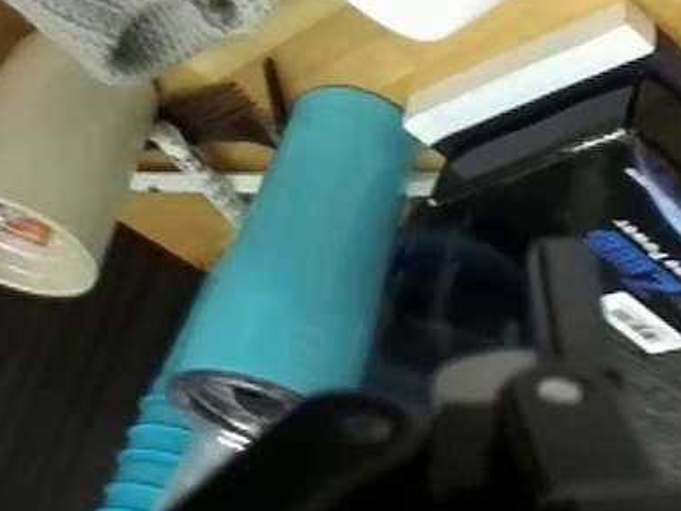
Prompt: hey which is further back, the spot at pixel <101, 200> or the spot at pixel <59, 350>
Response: The spot at pixel <59, 350> is the farther one.

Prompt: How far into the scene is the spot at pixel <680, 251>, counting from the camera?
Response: Approximately 61.0 centimetres.

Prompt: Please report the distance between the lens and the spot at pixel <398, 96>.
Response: Depth: 65.6 centimetres.

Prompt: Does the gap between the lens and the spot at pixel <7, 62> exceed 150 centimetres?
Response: no

